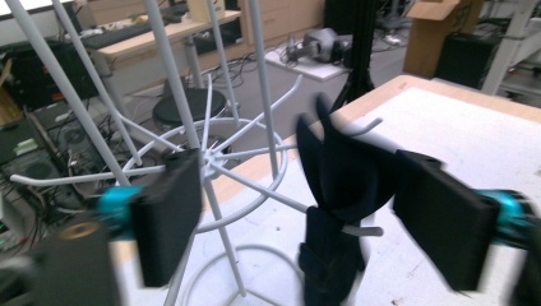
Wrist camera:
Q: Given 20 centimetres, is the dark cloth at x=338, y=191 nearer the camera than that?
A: yes
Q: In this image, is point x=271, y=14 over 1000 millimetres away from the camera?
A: yes
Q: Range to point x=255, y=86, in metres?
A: About 2.303 metres.
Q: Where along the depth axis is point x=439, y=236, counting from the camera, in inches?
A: 2.9 inches from the camera.
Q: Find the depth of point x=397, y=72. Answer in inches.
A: Approximately 92.0 inches.
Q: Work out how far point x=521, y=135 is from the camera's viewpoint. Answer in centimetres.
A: It's 49.2 centimetres away.
